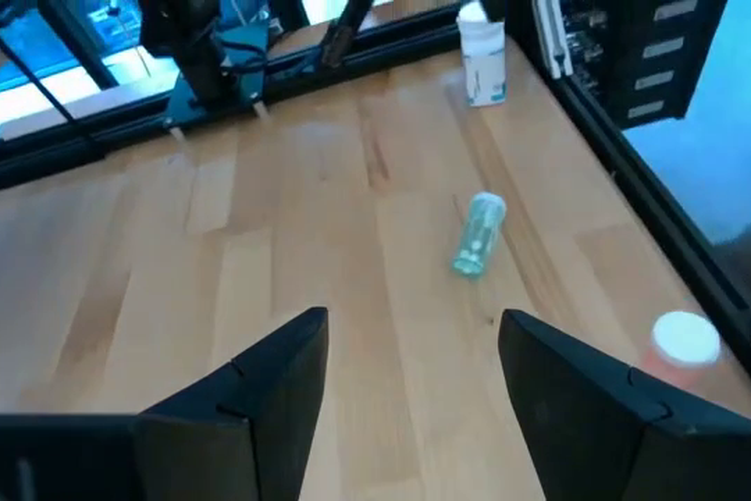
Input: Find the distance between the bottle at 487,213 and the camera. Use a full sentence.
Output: The bottle at 487,213 has a depth from the camera of 33.1 centimeters.
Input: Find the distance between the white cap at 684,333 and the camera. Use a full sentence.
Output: The white cap at 684,333 has a depth from the camera of 20.8 centimeters.
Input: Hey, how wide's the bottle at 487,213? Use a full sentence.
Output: Edge to edge, the bottle at 487,213 spans 2.4 centimeters.
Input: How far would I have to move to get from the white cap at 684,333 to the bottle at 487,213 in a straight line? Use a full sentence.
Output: Going straight from the white cap at 684,333 to the bottle at 487,213 covers 15.3 centimeters.
